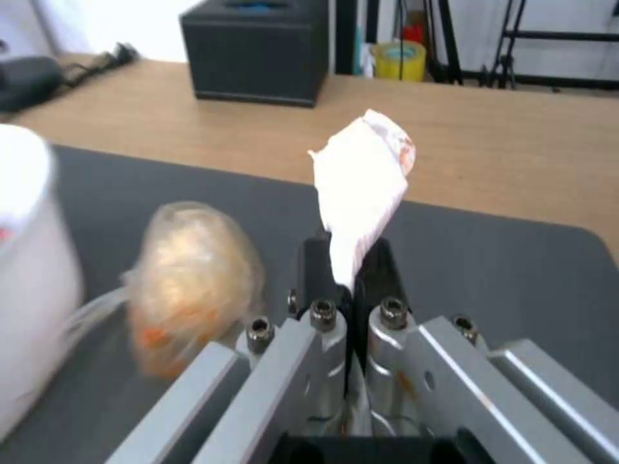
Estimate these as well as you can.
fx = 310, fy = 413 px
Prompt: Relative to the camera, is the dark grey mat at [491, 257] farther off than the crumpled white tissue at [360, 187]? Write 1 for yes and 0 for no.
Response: 1

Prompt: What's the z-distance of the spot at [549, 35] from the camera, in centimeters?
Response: 225.1 cm.

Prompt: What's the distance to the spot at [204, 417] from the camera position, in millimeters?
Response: 66 mm.

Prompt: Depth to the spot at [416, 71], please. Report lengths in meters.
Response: 0.800 m.

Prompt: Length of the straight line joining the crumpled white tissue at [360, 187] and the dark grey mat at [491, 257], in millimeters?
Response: 230 mm.

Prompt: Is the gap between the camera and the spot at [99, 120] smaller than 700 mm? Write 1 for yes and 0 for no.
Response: 1

